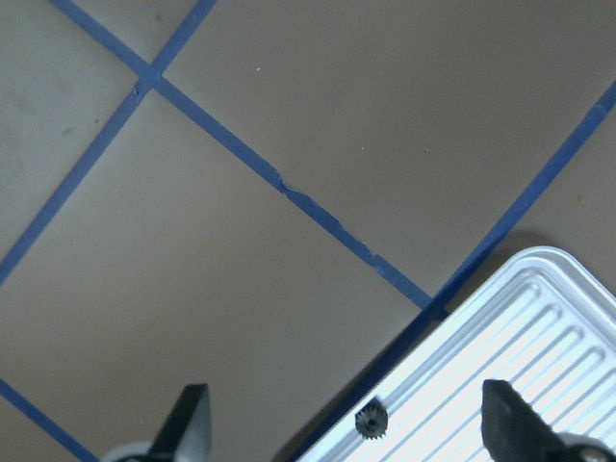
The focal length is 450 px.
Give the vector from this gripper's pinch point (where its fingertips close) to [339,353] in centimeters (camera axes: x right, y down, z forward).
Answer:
(0.8, 2.5, 14.2)

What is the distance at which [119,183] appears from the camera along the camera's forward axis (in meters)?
0.30

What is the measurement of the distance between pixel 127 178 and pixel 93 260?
0.06 m

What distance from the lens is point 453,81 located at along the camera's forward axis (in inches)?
11.12

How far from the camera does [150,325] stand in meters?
0.31

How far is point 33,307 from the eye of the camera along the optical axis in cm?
31.3

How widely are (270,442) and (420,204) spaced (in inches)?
7.57

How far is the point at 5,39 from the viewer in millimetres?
299

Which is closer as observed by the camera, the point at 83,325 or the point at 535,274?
the point at 535,274

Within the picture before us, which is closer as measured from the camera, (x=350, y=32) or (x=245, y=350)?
(x=350, y=32)

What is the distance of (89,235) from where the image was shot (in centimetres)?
30.6

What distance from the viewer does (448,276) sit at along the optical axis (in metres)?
0.29

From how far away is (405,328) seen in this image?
29.8 cm

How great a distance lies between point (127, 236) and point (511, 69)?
272 millimetres

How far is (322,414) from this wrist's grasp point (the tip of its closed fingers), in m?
0.16

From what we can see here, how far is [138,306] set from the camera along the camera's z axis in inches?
12.15

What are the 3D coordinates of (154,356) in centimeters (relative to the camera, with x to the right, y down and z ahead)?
(-10.8, 8.7, 31.1)

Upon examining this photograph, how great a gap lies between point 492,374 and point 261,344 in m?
0.15

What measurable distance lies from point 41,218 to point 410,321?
0.855ft

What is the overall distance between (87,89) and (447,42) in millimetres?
237

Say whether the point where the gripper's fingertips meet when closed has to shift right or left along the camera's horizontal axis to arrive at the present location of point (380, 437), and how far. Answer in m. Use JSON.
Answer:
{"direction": "right", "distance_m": 0.034}

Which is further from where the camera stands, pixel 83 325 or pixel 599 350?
pixel 83 325

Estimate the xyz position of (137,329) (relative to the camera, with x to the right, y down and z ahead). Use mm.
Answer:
(-120, 68, 310)

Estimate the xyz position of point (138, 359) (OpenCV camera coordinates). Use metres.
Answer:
(-0.120, 0.090, 0.312)

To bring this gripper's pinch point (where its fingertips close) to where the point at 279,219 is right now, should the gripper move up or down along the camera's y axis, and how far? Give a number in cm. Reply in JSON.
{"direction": "up", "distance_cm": 6.5}
